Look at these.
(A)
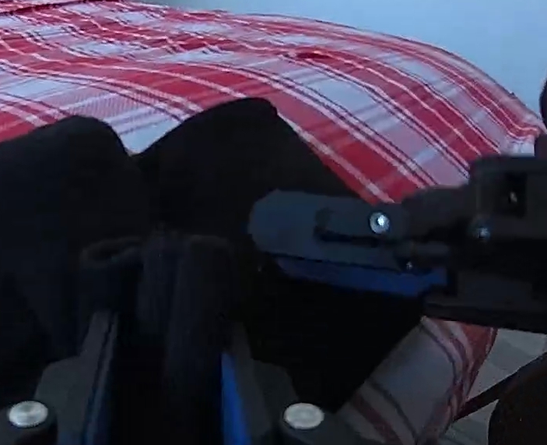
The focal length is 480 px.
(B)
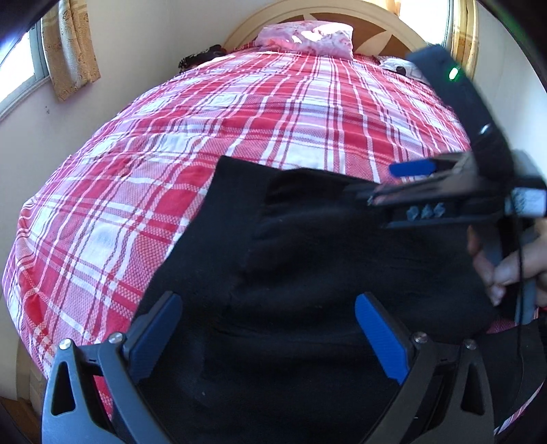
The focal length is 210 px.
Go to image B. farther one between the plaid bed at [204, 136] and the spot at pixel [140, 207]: The plaid bed at [204, 136]
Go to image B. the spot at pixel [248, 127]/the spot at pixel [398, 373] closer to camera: The spot at pixel [398, 373]
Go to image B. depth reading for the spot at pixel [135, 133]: 257 millimeters
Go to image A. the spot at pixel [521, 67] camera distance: 1374 millimeters
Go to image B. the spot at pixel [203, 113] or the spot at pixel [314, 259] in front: The spot at pixel [314, 259]
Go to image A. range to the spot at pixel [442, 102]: 441 millimeters
